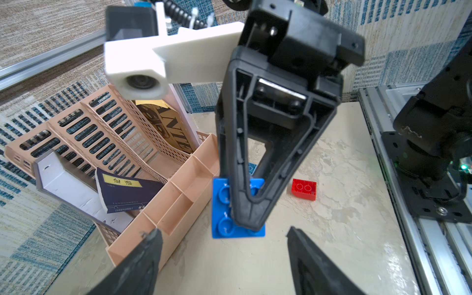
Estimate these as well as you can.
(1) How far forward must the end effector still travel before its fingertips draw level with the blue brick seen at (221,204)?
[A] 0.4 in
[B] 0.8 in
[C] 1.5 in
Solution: [A] 0.4 in
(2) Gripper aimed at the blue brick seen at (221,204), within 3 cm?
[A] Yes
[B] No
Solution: [A] Yes
